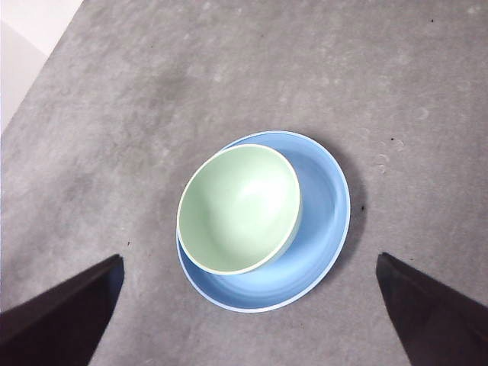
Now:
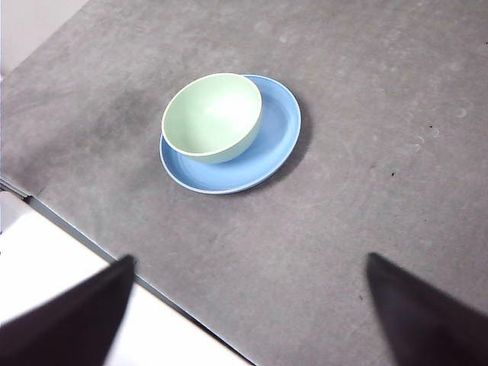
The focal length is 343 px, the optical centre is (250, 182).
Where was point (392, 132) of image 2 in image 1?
[351, 156]
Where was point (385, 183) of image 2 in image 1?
[356, 221]
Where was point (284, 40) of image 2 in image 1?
[219, 78]
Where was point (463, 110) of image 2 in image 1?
[425, 110]
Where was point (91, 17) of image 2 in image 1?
[35, 105]
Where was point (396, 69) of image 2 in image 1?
[339, 79]
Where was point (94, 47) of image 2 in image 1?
[42, 137]
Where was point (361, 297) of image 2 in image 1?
out of view
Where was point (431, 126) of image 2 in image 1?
[392, 138]
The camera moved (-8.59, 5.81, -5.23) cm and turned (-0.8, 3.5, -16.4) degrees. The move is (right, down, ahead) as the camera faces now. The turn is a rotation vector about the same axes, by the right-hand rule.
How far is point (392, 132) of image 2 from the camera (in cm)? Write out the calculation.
In image 1: (351, 156)
Lens distortion: small
With the camera's turn undone = (351, 156) rotated by (0.8, -3.5, 16.4) degrees = (333, 178)
Parallax in x = 333 − 392 = -59 px
Pixels from centre = 333 − 250 = 83 px
Depth = (focal length × move right − pixels from centre × move ahead) ÷ parallax = (343 × (-8.59) − 83 × (-5.23)) ÷ (-59) = (-2946.37 − (-434.09)) ÷ (-59) = -2512.28 ÷ (-59) = 42.6 cm
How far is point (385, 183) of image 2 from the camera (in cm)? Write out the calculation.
In image 1: (356, 221)
Lens distortion: small
With the camera's turn undone = (356, 221) rotated by (0.8, -3.5, 16.4) degrees = (319, 241)
Parallax in x = 319 − 385 = -66 px
Pixels from centre = 319 − 250 = 69 px
Depth = (focal length × move right − pixels from centre × move ahead) ÷ parallax = (343 × (-8.59) − 69 × (-5.23)) ÷ (-66) = (-2946.37 − (-360.87)) ÷ (-66) = -2585.5 ÷ (-66) = 39.2 cm
